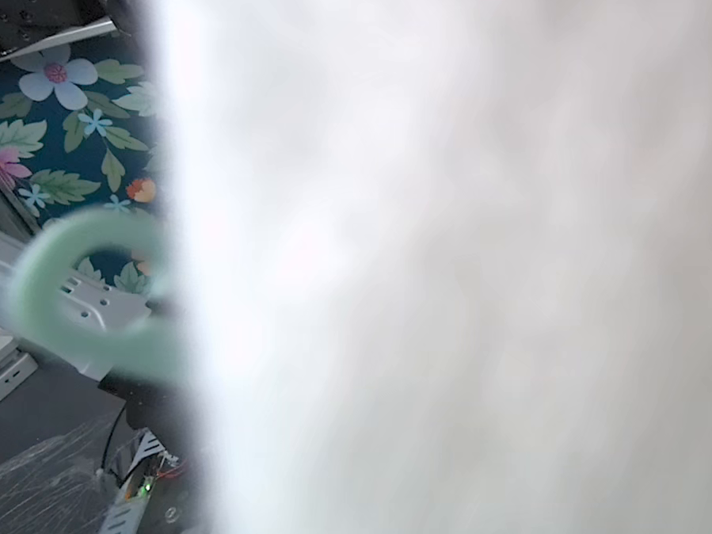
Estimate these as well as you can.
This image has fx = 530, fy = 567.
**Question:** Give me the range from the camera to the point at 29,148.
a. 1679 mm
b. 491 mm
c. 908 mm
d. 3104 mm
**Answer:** c.

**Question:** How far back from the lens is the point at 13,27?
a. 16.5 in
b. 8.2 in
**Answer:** a.

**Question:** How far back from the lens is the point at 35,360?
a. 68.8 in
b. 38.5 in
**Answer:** b.

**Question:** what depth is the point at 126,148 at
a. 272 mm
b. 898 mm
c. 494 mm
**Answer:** b.

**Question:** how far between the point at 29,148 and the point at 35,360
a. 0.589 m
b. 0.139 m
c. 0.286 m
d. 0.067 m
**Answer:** c.

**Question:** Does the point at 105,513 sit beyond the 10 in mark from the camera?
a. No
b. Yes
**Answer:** b.

